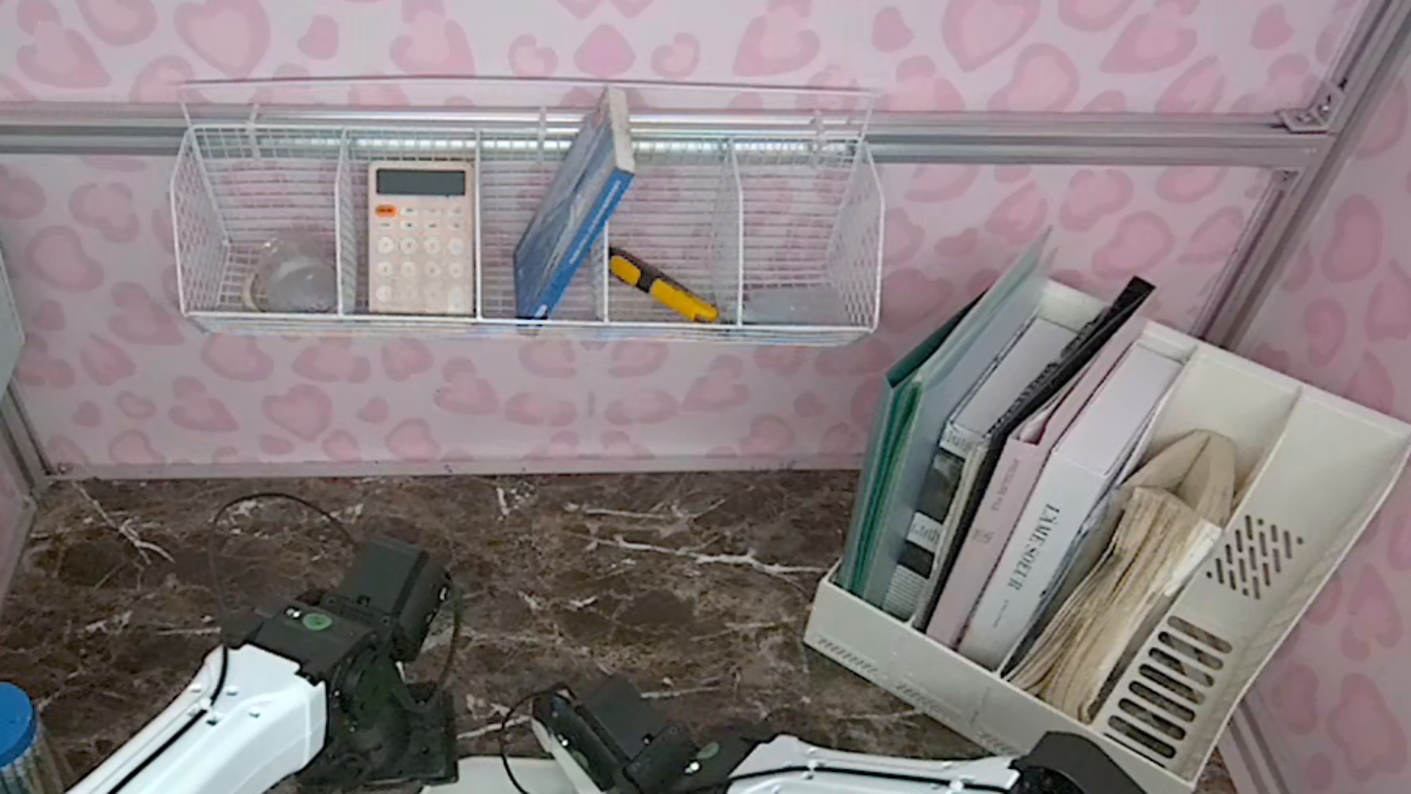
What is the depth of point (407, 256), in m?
0.97
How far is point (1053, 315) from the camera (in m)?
1.00
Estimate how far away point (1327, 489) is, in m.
0.92
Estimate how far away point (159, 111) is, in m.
0.95
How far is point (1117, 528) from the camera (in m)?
0.89
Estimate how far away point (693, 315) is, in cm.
98.0
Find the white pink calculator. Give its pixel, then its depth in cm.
(420, 214), 97.1 cm
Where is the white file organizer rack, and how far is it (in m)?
(1213, 573), 1.054 m
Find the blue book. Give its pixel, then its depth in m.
(601, 164), 0.883 m
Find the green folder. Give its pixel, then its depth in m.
(920, 395), 0.847 m
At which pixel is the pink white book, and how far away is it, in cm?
(1082, 435), 88.7 cm
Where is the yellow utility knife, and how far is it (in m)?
(625, 269), 1.005 m
